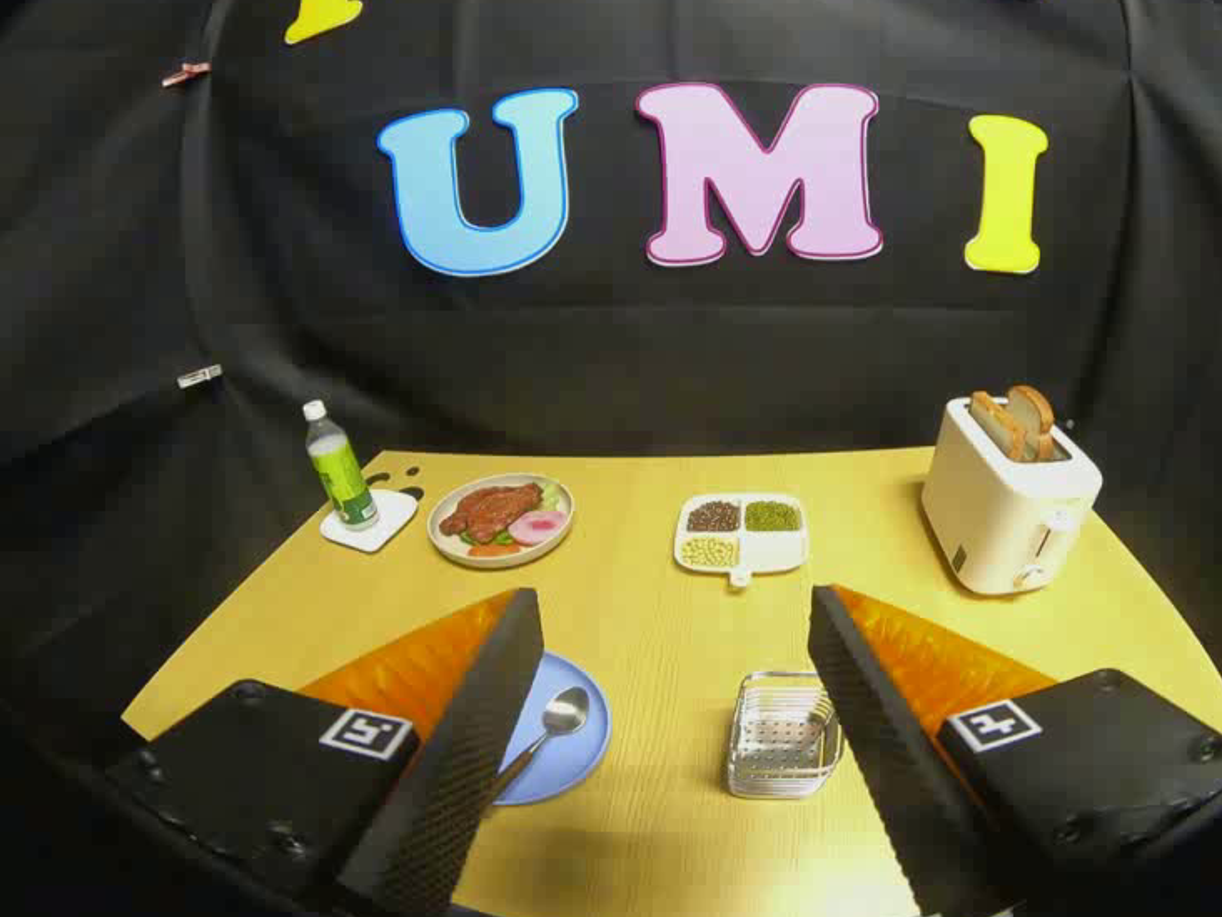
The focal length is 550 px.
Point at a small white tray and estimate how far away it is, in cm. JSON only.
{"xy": [773, 550], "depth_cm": 60.3}
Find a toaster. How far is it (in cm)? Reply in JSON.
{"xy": [1010, 508], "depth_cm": 42.4}
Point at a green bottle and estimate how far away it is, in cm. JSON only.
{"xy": [336, 466], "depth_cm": 64.3}
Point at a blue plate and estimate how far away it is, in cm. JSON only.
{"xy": [566, 759], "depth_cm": 34.3}
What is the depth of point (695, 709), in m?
0.404
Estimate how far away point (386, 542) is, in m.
0.659
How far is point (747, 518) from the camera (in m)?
0.670
